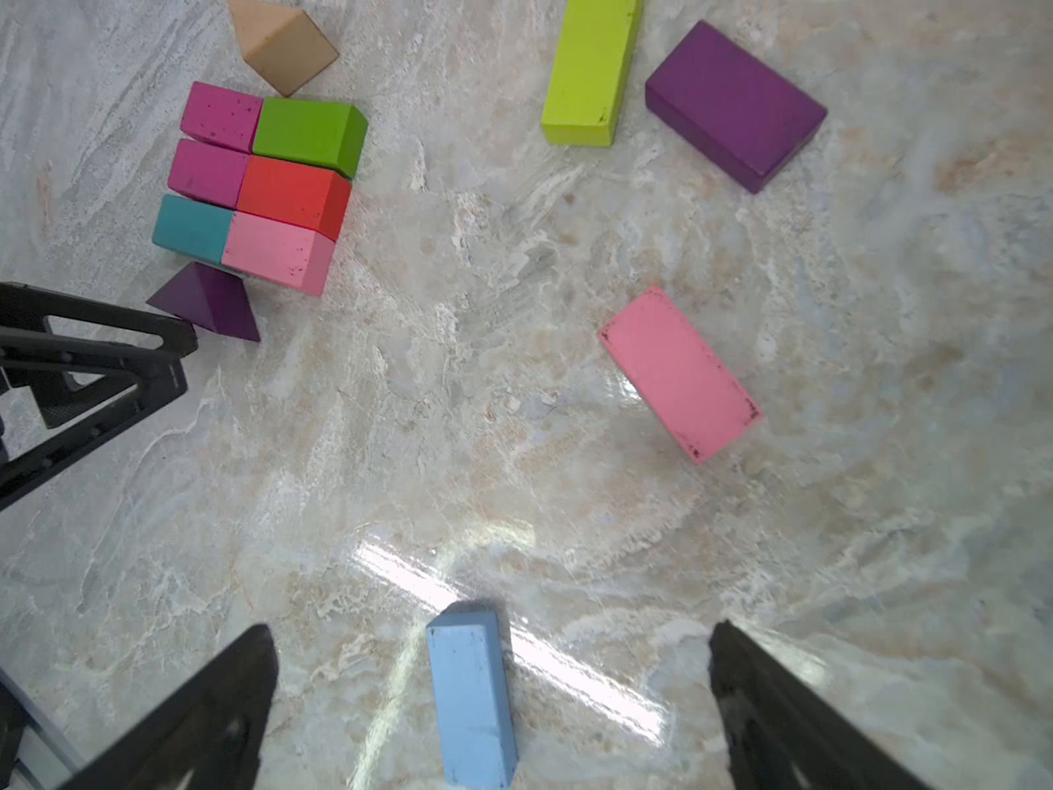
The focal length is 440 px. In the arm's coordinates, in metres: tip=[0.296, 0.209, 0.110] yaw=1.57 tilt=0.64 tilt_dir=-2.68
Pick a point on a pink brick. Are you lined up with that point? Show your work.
Pink brick: at (678, 374)
Going straight down, the gripper lands at: (576, 546)
Gap right in the image ≈ 0.042 m
Gap up in the image ≈ 0.065 m
Image right, in the arm's axes = (cos(yaw), sin(yaw)) = (cos(1.57), sin(1.57)) = (0.001, 1.000)
Image up, in the arm's axes = (-sin(yaw), cos(yaw)) = (-1.000, 0.001)
Move = gap right * image right + gap up * image up = 0.042 * (0.001, 1.000) + 0.065 * (-1.000, 0.001) = (-0.065, 0.042) m
Target = tip + move = (0.296, 0.209) + (-0.065, 0.042) = (0.231, 0.251) m
Distance to move = sqrt((-0.065)^2 + 0.042^2) = 0.077 m
Lined up (within 0.02 m)? 0.077 >= 0.02, so no
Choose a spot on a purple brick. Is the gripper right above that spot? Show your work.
Purple brick: at (744, 116)
Going straight down, the gripper lands at: (576, 546)
Gap right in the image ≈ 0.068 m
Gap up in the image ≈ 0.154 m
Image right, in the arm's axes = (cos(yaw), sin(yaw)) = (cos(1.57), sin(1.57)) = (0.001, 1.000)
Image up, in the arm's axes = (-sin(yaw), cos(yaw)) = (-1.000, 0.001)
Move = gap right * image right + gap up * image up = 0.068 * (0.001, 1.000) + 0.154 * (-1.000, 0.001) = (-0.154, 0.068) m
Target = tip + move = (0.296, 0.209) + (-0.154, 0.068) = (0.142, 0.277) m
Distance to move = sqrt((-0.154)^2 + 0.068^2) = 0.168 m
Lined up (within 0.02 m)? 0.168 >= 0.02, so no
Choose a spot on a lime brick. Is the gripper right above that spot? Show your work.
Lime brick: at (314, 133)
Going straight down, the gripper lands at: (576, 546)
Gap right in the image ≈ -0.129 m
Gap up in the image ≈ 0.189 m
Image right, in the arm's axes = (cos(yaw), sin(yaw)) = (cos(1.57), sin(1.57)) = (0.001, 1.000)
Image up, in the arm's axes = (-sin(yaw), cos(yaw)) = (-1.000, 0.001)
Move = gap right * image right + gap up * image up = -0.129 * (0.001, 1.000) + 0.189 * (-1.000, 0.001) = (-0.189, -0.129) m
Target = tip + move = (0.296, 0.209) + (-0.189, -0.129) = (0.107, 0.080) m
Distance to move = sqrt((-0.189)^2 + (-0.129)^2) = 0.229 m
Lined up (within 0.02 m)? 0.229 >= 0.02, so no
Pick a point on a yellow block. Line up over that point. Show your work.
Yellow block: at (595, 42)
Going straight down, the gripper lands at: (576, 546)
Gap right in the image ≈ 0.014 m
Gap up in the image ≈ 0.196 m
Image right, in the arm's axes = (cos(yaw), sin(yaw)) = (cos(1.57), sin(1.57)) = (0.001, 1.000)
Image up, in the arm's axes = (-sin(yaw), cos(yaw)) = (-1.000, 0.001)
Move = gap right * image right + gap up * image up = 0.014 * (0.001, 1.000) + 0.196 * (-1.000, 0.001) = (-0.196, 0.014) m
Target = tip + move = (0.296, 0.209) + (-0.196, 0.014) = (0.100, 0.223) m
Distance to move = sqrt((-0.196)^2 + 0.014^2) = 0.196 m
Already lined up (within 0.02 m)? 0.196 >= 0.02, so no
